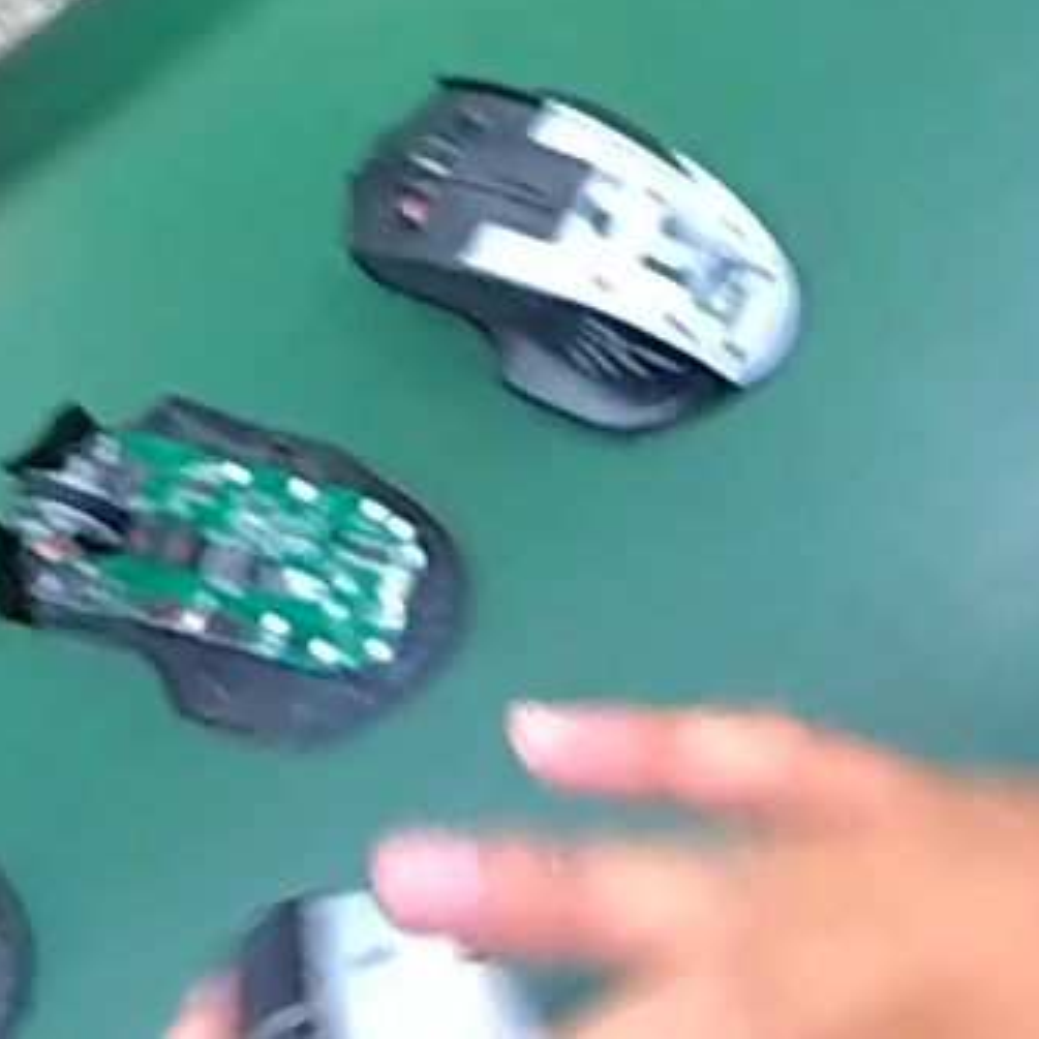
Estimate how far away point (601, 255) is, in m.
0.44
